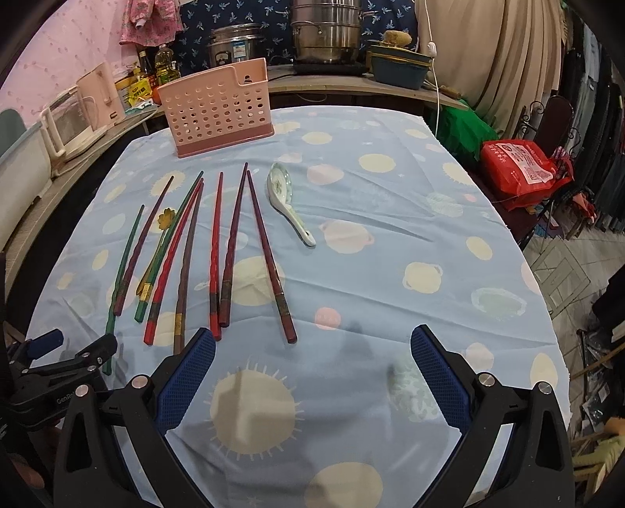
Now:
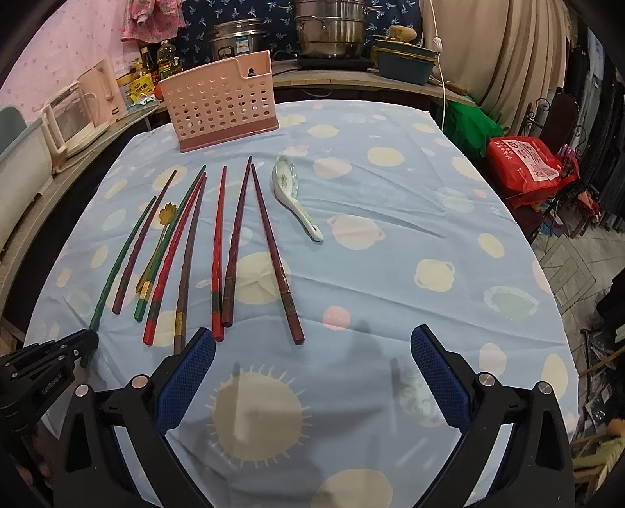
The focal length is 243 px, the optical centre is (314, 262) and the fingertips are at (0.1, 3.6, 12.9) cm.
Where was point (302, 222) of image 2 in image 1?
[296, 227]
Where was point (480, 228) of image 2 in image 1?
[468, 232]
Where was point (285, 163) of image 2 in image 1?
[280, 170]
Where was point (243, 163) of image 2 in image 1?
[239, 170]
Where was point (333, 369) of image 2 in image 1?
[325, 367]
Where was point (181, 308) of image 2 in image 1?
[181, 310]
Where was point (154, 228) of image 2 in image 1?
[153, 232]
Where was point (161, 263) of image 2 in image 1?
[161, 266]
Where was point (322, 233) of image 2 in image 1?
[315, 238]
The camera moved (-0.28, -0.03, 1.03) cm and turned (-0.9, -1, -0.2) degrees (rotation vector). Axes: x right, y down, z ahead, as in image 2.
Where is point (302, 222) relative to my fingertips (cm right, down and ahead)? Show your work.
Match in image 1: (296, 227)
Lens distortion: small
With the camera's turn undone = (296, 227) rotated by (0.9, 1, 0.2) degrees = (300, 223)
Parallax in x = 300 − 302 = -2 px, too small to triangulate
Depth by eye ≈ 22.5 cm
Right of the camera = (x − centre x) × depth / focal length = (302 − 314) × 22.5 / 243 = -1.1 cm
Down from the camera = (y − centre y) × depth / focal length = (222 − 262) × 22.5 / 243 = -3.7 cm
From the fingertips = (right, down, depth) − fingertips = (-1.1, -3.7, 22.5) − (0.1, 3.6, 12.9) = (-1.2, -7.3, 9.6) cm
Between the fingers? no
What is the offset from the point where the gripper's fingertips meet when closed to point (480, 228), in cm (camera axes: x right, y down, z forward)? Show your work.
Match in image 1: (468, 232)
Lens distortion: too large to triangulate
Depth by eye ≈ 22.0 cm
Right of the camera ≈ 18.3 cm
Down from the camera ≈ -3.8 cm
From the fingertips = (right, down, depth) − fingertips = (18.3, -3.8, 22.0) − (0.1, 3.6, 12.9) = (18.2, -7.4, 9.1) cm
Between the fingers? no
